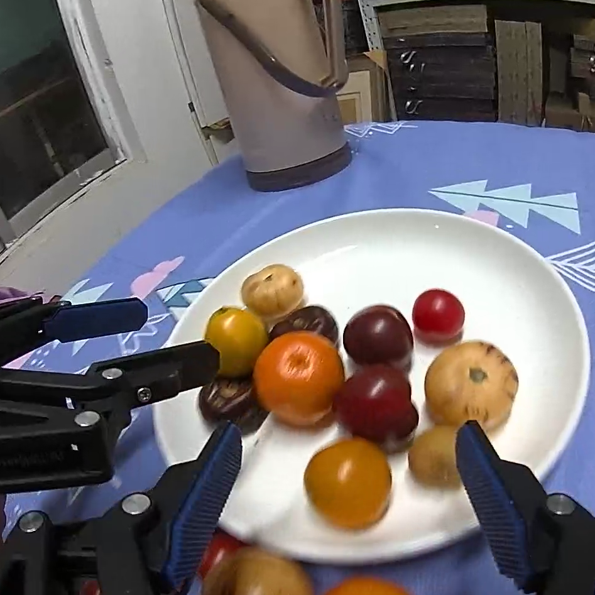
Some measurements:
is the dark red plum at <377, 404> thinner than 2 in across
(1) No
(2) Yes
(2)
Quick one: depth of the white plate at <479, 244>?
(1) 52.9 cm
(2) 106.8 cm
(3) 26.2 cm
(3)
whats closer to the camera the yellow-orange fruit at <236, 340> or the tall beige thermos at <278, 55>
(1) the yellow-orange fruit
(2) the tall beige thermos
(1)
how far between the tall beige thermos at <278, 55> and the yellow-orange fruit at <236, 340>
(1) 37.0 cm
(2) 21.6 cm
(1)
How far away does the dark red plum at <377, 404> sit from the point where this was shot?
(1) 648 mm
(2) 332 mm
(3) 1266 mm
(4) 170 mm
(4)
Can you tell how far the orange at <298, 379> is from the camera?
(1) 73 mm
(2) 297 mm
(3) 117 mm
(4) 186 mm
(4)
